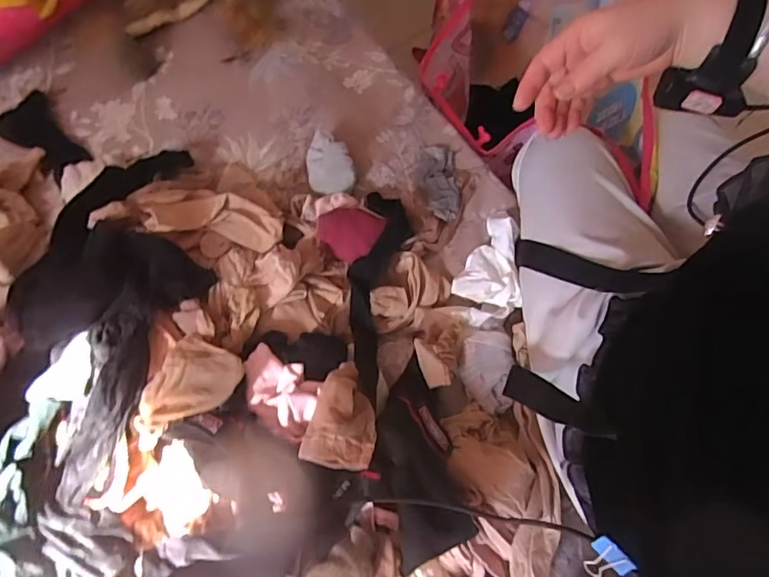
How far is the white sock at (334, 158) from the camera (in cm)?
65.0
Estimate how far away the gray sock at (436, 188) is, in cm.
67.0
